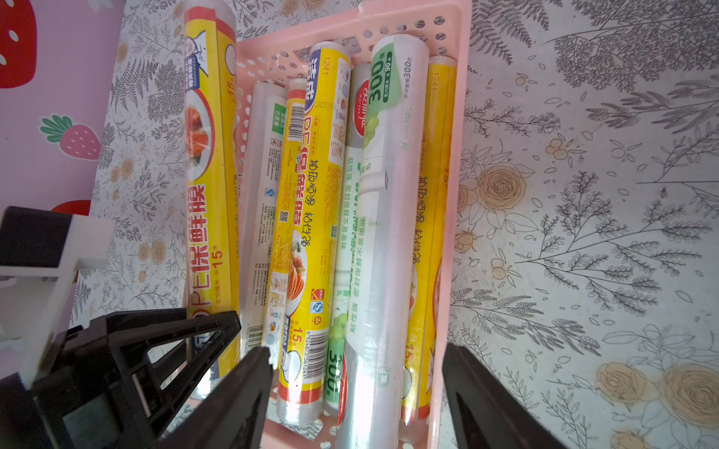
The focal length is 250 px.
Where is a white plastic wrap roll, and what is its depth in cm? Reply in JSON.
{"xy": [370, 395], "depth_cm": 18.3}
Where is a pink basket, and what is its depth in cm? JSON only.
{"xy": [270, 55], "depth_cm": 26.5}
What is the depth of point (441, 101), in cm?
21.1
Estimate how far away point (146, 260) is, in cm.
42.9
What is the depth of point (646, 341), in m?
0.185
